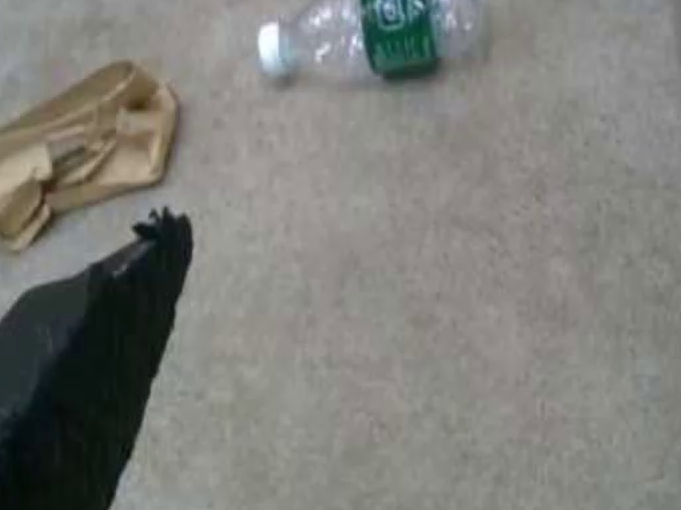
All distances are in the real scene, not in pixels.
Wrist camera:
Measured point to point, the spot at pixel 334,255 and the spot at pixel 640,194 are 207 mm apart.
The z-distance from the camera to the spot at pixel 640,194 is 412 mm.
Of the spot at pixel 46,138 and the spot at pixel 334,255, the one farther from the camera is the spot at pixel 46,138.
